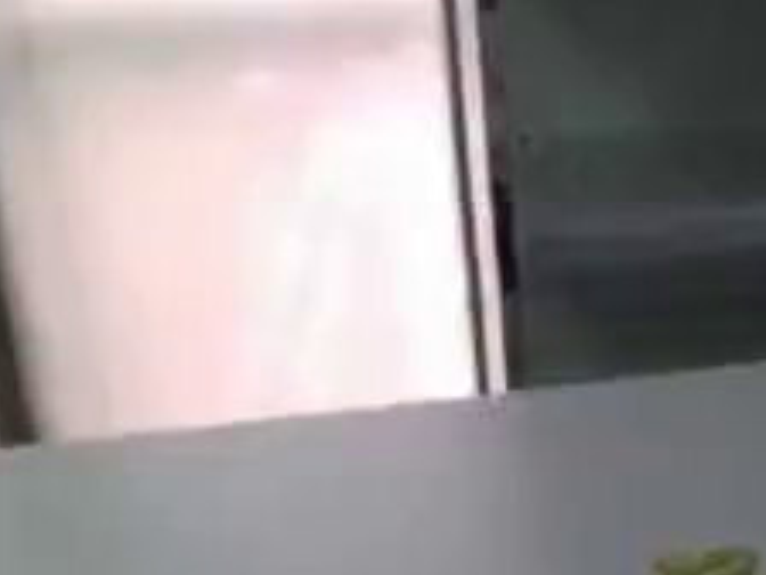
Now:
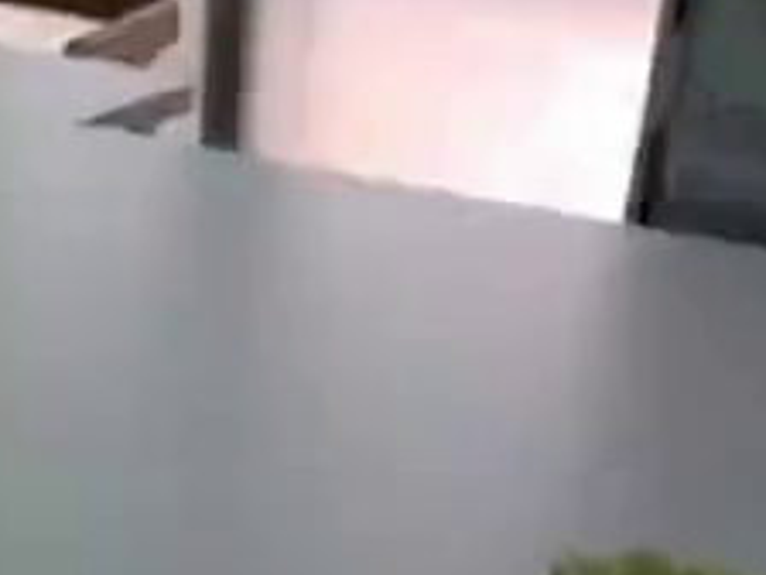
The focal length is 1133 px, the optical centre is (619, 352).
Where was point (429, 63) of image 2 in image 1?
[205, 174]
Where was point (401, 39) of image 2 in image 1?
[167, 156]
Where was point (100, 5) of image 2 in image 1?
out of view
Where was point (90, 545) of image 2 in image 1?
out of view
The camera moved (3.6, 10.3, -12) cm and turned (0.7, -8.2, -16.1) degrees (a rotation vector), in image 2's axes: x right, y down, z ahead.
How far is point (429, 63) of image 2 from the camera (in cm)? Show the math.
Same point in image 1: (205, 174)
Lens distortion: small
Corrected for the turn = (205, 174) rotated by (-0.7, 8.2, 16.1) degrees = (440, 113)
Disparity in y = 113 − 63 = 50 px
Pixels from centre = 113 − 352 = -239 px
Depth = (focal length × move down − pixels from centre × move ahead) / disparity = (1133 × 10.3 − (-239) × (-12)) / 50 = (11669.9 − 2868) / 50 = 8801.9 / 50 = 176.0 cm
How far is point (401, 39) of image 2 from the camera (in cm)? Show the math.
Same point in image 1: (167, 156)
Lens distortion: small
Corrected for the turn = (167, 156) rotated by (-0.7, 8.2, 16.1) degrees = (411, 87)
Disparity in y = 87 − 39 = 48 px
Pixels from centre = 87 − 352 = -265 px
Depth = (focal length × move down − pixels from centre × move ahead) / disparity = (1133 × 10.3 − (-265) × (-12)) / 48 = (11669.9 − 3180) / 48 = 8489.9 / 48 = 176.9 cm
